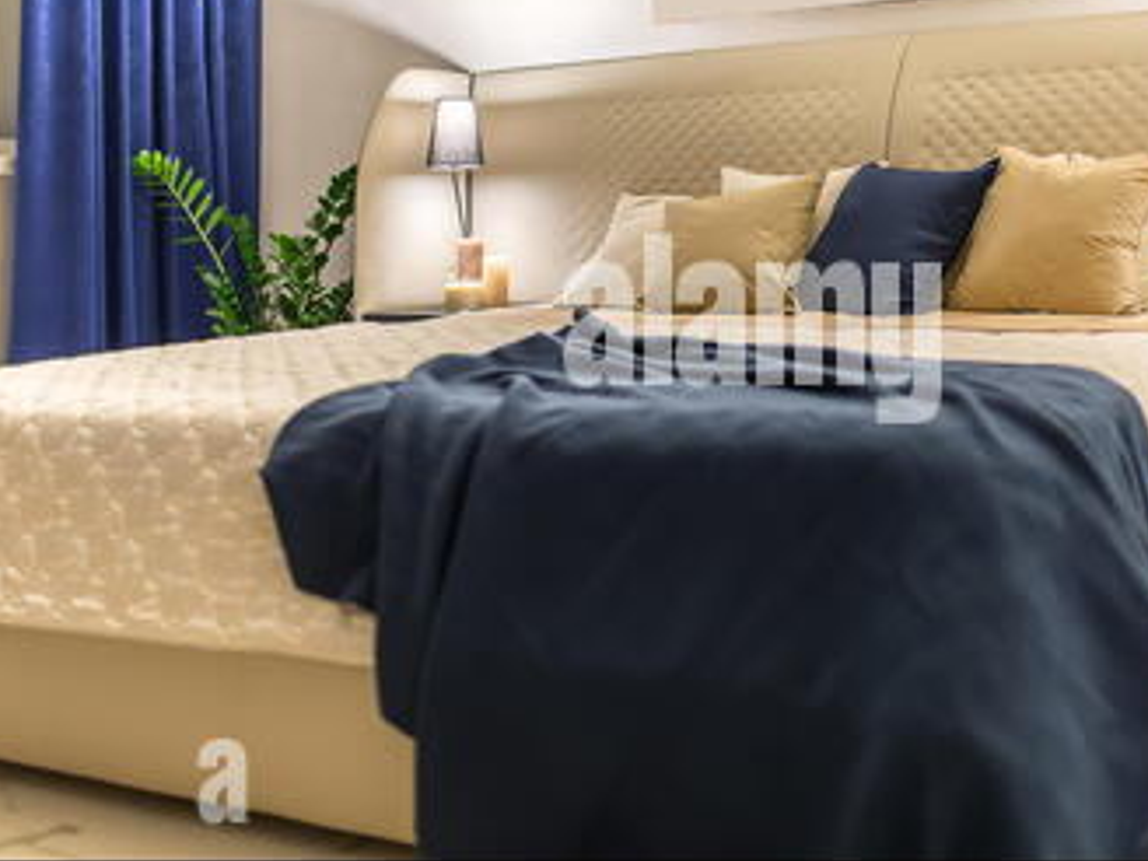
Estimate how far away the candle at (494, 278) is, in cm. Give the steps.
Endpoints: (496, 255), (496, 307)
Actual size ≈ 16.1 cm
Apparent size = 307 − 255 = 52 px
Focal length ≈ 1280 px
Depth = focal length × actual size ÷ apparent size = 1280 × 16.1 ÷ 52 = 396.3 cm
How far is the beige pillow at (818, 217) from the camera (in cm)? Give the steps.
Endpoints: (719, 171), (861, 167)
Actual size ≈ 36.9 cm
Apparent size = √((861 − 719)² + (171 − 167)²) = 142 px
Depth = focal length × actual size ÷ apparent size = 1280 × 36.9 ÷ 142 = 332.6 cm
